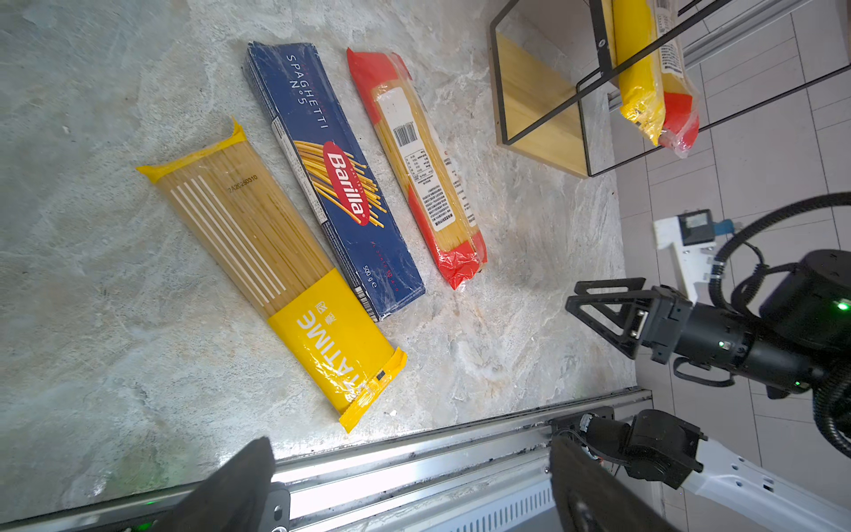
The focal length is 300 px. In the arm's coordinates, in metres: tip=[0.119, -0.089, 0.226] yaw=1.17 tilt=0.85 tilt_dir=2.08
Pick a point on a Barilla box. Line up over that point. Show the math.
Barilla box: at (285, 72)
Spot straight below the gripper: (277, 372)
Offset right in the picture ≈ -0.017 m, after correcting for the viewing angle (in raw pixels, the point is right of the landing spot)
Offset up in the picture ≈ 0.260 m
Picture right, in the arm's axes = (cos(yaw), sin(yaw)) = (cos(1.17), sin(1.17)) = (0.390, 0.921)
Picture up, in the arm's axes = (-sin(yaw), cos(yaw)) = (-0.921, 0.390)
Move = offset right × picture right + offset up × picture up = -0.017 × (0.390, 0.921) + 0.260 × (-0.921, 0.390) = (-0.246, 0.086) m
Goal = tip + move = (0.119, -0.089) + (-0.246, 0.086) = (-0.127, -0.003) m
Distance to move = √((-0.246)² + 0.086²) = 0.261 m
Lined up before moving (within 0.02 m)? 0.261 ≥ 0.02, so no
